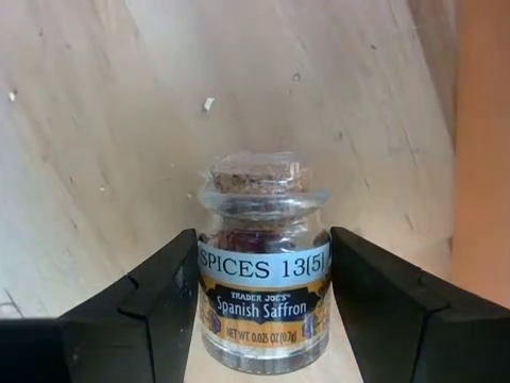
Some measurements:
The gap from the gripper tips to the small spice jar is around 2.5 centimetres.
